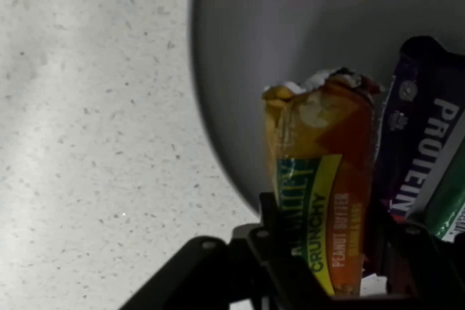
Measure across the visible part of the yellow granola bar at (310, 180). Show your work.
True size: about 3.9 cm
Edges: (271, 178), (370, 184)
Size in pixels = sqrt((370 - 271)^2 + (184 - 178)^2) = 99 px
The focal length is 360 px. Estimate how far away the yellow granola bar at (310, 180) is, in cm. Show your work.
Distance from the camera = focal length * true size / size in pixels = 360 * 3.9 / 99 = 14.2 cm
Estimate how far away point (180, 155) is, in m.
0.199
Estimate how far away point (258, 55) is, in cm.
17.7
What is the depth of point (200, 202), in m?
0.213
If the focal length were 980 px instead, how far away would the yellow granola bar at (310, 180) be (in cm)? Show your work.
Distance from the camera = focal length * true size / size in pixels = 980 * 3.9 / 99 = 38.6 cm
